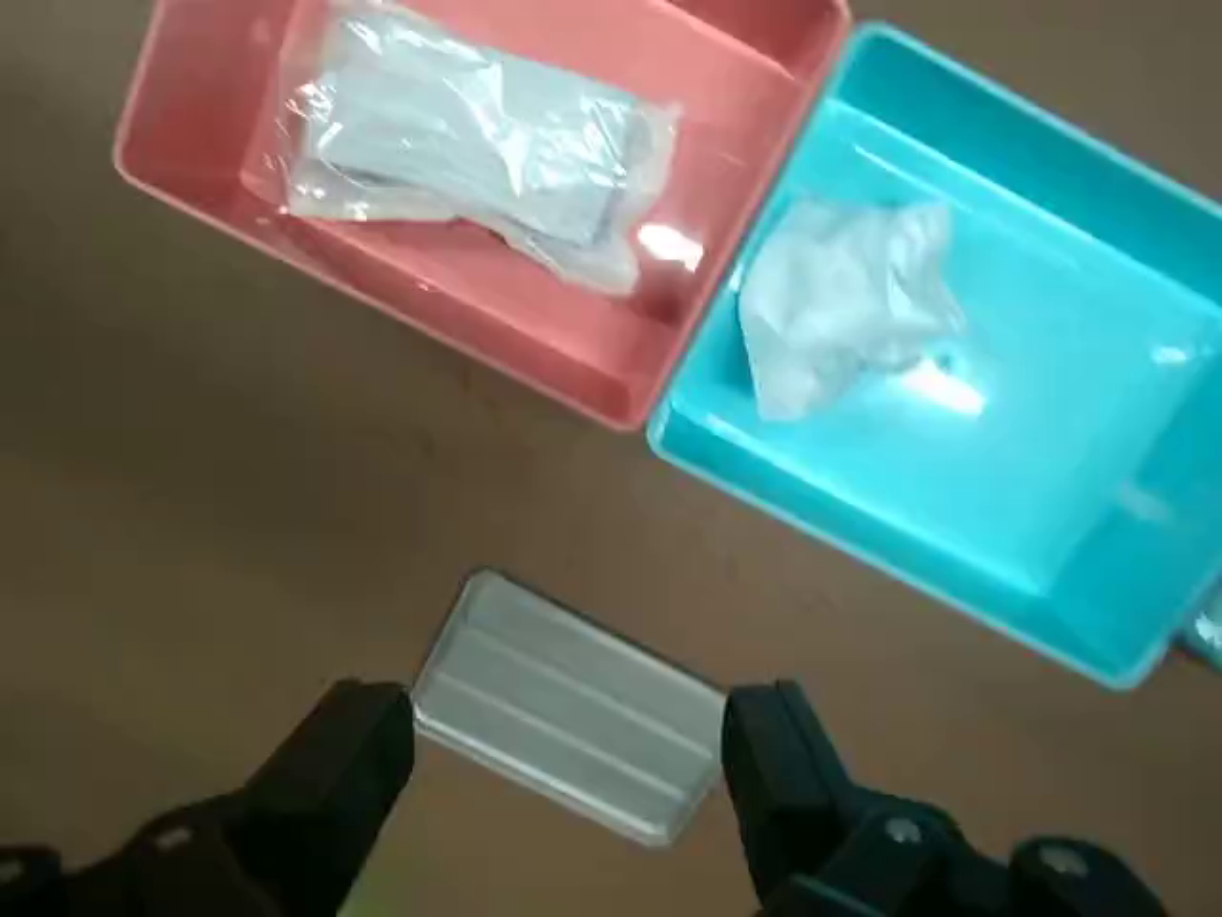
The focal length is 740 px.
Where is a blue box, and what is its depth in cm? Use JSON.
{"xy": [1070, 499], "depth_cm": 47.7}
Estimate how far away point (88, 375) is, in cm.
51.3
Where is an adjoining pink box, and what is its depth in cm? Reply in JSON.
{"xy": [222, 144], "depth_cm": 43.4}
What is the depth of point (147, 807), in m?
0.59
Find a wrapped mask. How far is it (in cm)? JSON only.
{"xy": [478, 144], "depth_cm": 45.0}
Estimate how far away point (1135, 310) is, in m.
0.45
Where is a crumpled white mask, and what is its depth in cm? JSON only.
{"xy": [841, 308], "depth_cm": 42.1}
